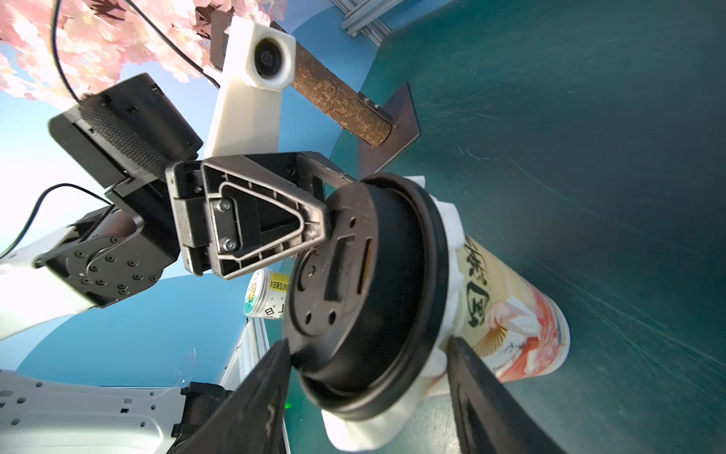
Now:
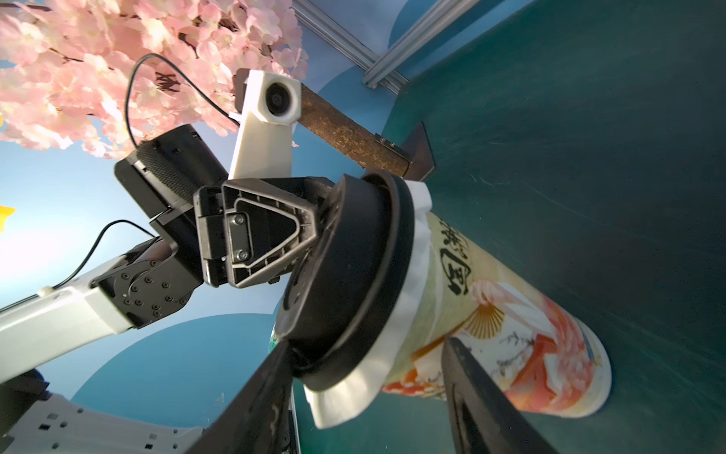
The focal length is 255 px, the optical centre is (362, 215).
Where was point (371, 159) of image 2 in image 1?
[353, 120]
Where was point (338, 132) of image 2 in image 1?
[320, 88]
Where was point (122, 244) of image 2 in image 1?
[61, 201]
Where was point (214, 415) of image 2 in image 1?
[187, 371]
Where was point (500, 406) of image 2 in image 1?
on the gripper
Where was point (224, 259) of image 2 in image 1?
moved
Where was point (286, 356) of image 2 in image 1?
on the gripper
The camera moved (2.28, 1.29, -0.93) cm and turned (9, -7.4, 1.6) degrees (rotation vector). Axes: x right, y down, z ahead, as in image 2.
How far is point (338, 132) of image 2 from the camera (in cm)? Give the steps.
In image 1: (320, 88)
Lens distortion: small, but non-square pixels can throw off triangulation
Depth by eye ≈ 40.9 cm
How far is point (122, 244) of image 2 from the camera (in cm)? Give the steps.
In image 1: (61, 201)
Lens distortion: small
With the camera's turn undone = (61, 201) rotated by (-9, 7.4, -1.6) degrees = (129, 247)
Parallax in x = 129 - 122 = 7 px, too small to triangulate
Depth by eye ≈ 55.5 cm
